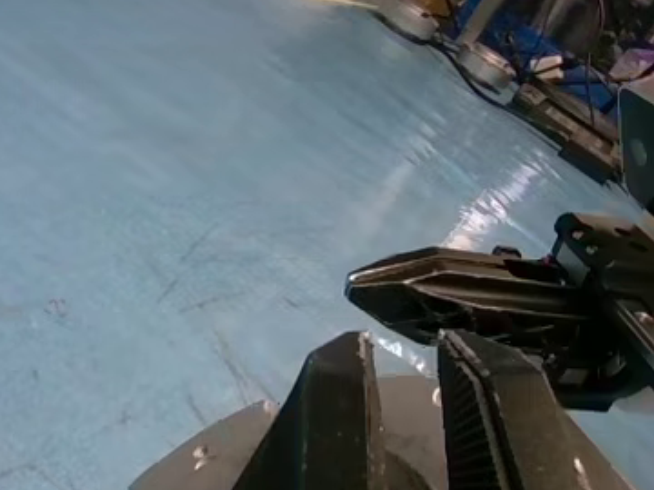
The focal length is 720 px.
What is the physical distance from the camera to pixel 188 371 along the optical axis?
0.797 feet

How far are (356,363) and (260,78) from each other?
0.476 m

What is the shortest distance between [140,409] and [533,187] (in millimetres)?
561

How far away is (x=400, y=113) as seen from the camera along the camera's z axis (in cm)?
66.8

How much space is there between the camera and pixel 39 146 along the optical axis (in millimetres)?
313

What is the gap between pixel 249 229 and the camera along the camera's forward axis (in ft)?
1.140

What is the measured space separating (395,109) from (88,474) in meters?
0.529

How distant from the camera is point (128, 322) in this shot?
9.80 inches

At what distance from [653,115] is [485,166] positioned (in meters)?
0.484

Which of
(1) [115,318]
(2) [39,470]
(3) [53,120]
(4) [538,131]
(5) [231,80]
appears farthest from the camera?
(4) [538,131]

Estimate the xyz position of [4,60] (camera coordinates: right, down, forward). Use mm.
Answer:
(-159, -91, 359)

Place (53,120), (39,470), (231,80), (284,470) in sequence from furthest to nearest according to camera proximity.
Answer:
(231,80), (53,120), (39,470), (284,470)

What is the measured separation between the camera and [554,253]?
231 mm

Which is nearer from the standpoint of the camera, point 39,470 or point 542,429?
point 542,429

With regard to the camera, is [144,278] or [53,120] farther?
[53,120]

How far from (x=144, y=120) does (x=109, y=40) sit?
0.312 feet

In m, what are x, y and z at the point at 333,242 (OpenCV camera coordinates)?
(0.003, 0.000, 0.381)

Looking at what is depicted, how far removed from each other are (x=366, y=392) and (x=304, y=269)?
0.265m

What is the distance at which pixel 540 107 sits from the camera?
36.01 inches

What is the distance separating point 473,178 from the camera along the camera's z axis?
619 millimetres

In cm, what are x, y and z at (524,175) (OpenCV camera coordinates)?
(19.8, -6.9, 72.7)

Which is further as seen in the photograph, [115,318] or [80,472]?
[115,318]

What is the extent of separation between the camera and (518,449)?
0.225 ft
